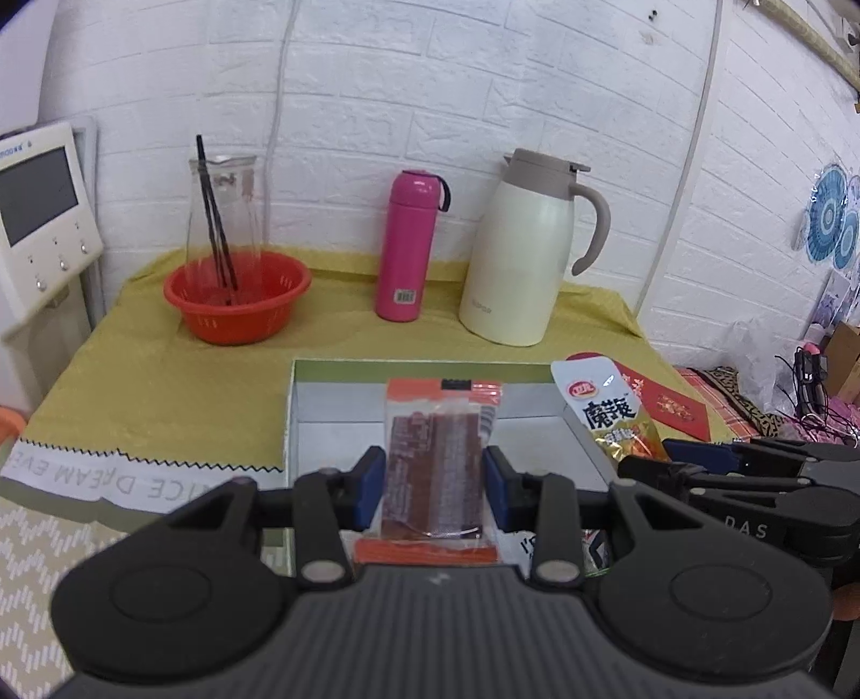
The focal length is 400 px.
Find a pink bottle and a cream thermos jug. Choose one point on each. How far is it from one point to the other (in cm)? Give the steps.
Pink bottle: at (413, 202), depth ~ 46.5 cm
Cream thermos jug: at (521, 253), depth ~ 49.1 cm
Gap in the image plane ~ 14.7 cm
Depth gap = 49.1 - 46.5 = 2.6 cm
Distance = sqrt(gap in the image plane**2 + depth gap**2) = sqrt(14.7**2 + 2.6**2) = 14.9 cm
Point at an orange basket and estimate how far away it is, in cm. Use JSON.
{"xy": [246, 323], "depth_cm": 39.8}
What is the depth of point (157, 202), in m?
0.439
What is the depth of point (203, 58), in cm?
34.5
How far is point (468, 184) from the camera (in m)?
0.538
